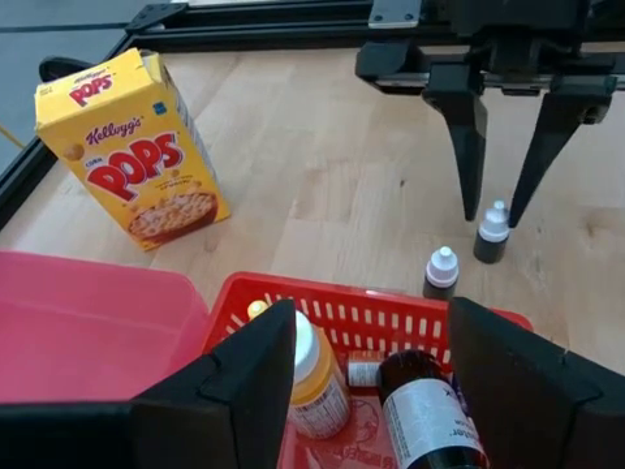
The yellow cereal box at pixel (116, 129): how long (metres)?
0.126 m
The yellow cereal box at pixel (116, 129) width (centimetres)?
7.5 cm
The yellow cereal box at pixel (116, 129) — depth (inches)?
9.4 in
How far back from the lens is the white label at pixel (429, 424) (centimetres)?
17.2 cm
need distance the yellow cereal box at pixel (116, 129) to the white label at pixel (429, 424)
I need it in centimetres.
22.4 cm
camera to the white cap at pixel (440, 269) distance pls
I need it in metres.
0.229 m
